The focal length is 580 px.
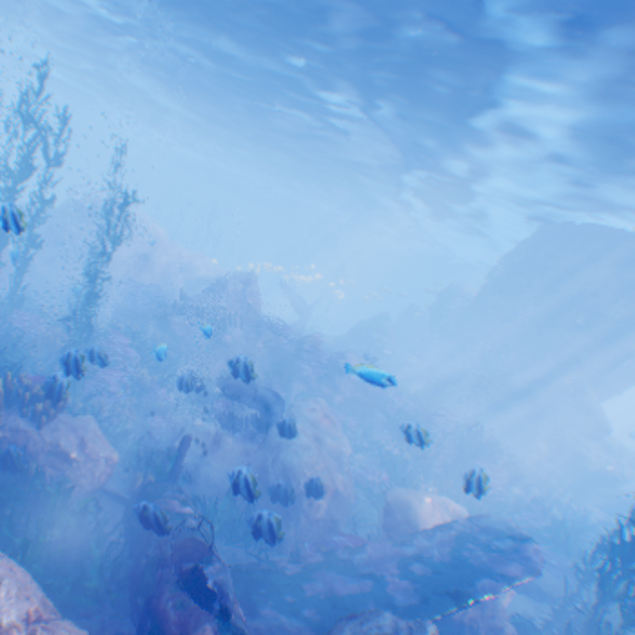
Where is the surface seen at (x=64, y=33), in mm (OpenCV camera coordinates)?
(-13611, -15206, 29584)

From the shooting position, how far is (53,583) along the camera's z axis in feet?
25.8

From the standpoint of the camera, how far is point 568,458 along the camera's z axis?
29710 mm

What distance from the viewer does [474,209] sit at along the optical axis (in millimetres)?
37330

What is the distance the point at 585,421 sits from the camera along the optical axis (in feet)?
99.8

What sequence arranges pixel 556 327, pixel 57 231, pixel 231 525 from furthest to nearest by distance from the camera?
1. pixel 556 327
2. pixel 57 231
3. pixel 231 525

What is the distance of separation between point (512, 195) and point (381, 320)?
10.4 m

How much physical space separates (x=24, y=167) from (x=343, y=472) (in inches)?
522

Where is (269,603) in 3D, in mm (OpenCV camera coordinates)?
(-808, 4528, 9079)

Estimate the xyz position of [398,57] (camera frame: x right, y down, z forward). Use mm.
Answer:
(2297, -7984, 18717)

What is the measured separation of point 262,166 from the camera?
50.9 m

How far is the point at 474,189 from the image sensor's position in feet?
106

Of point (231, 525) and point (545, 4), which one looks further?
point (545, 4)

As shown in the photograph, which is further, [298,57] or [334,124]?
[334,124]

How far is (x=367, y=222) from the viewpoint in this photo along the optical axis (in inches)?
2494

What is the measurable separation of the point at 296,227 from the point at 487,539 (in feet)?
193

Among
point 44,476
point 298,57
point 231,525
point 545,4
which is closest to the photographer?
point 44,476

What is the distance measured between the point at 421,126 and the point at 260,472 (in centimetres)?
1670

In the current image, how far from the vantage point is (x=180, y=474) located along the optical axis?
14.3 metres

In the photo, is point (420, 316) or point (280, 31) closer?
point (280, 31)

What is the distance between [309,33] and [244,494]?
1586 centimetres

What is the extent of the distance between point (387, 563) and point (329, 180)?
126 ft

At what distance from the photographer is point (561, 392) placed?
1254 inches
